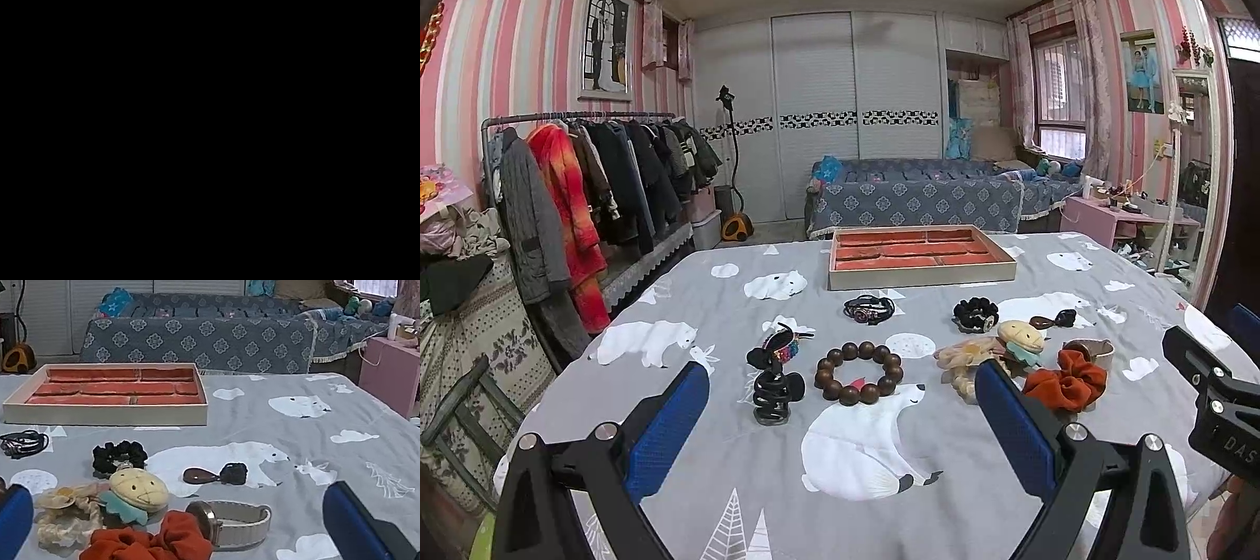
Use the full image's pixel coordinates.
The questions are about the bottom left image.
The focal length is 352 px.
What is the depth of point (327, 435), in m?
0.484
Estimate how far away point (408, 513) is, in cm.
29.6
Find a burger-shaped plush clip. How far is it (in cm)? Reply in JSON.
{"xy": [137, 489], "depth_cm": 31.7}
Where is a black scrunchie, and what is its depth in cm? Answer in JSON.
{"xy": [119, 455], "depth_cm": 42.9}
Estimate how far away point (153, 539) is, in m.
0.271
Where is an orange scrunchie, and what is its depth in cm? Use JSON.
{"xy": [148, 555], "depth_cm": 22.5}
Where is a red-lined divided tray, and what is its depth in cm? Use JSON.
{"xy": [113, 395], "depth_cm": 66.1}
